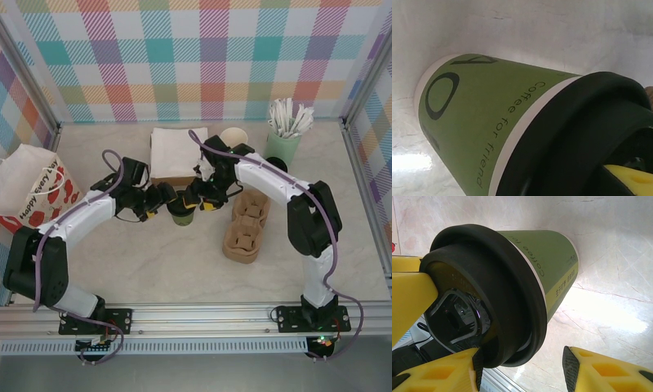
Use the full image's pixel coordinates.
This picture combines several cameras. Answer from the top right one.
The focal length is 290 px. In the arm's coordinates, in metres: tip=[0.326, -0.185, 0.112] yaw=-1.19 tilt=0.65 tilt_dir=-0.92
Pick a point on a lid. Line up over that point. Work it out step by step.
Lid: at (579, 159)
Spot straight below the gripper: (482, 180)
Gap right in the image: about 0.020 m
Gap up in the image: about 0.012 m
Image right, in the arm's axes = (cos(yaw), sin(yaw)) = (cos(-1.19), sin(-1.19)) = (0.372, -0.928)
Image up, in the arm's axes = (-sin(yaw), cos(yaw)) = (0.928, 0.372)
Move = gap right * image right + gap up * image up = 0.020 * (0.372, -0.928) + 0.012 * (0.928, 0.372) = (0.019, -0.014) m
Goal = tip + move = (0.326, -0.185) + (0.019, -0.014) = (0.345, -0.199) m
Distance to move = sqrt(0.019^2 + (-0.014)^2) = 0.024 m
Already lined up (within 0.02 m)? 0.024 >= 0.02, so no
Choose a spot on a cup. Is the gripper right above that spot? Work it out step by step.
Cup: at (484, 115)
Spot straight below the gripper: (482, 180)
Gap right in the image: about 0.016 m
Gap up in the image: about 0.012 m
Image right, in the arm's axes = (cos(yaw), sin(yaw)) = (cos(-1.19), sin(-1.19)) = (0.372, -0.928)
Image up, in the arm's axes = (-sin(yaw), cos(yaw)) = (0.928, 0.372)
Move = gap right * image right + gap up * image up = 0.016 * (0.372, -0.928) + 0.012 * (0.928, 0.372) = (0.017, -0.010) m
Goal = tip + move = (0.326, -0.185) + (0.017, -0.010) = (0.343, -0.195) m
Distance to move = sqrt(0.017^2 + (-0.010)^2) = 0.01972 m
Lined up (within 0.02 m)? 0.01972 < 0.02, so yes
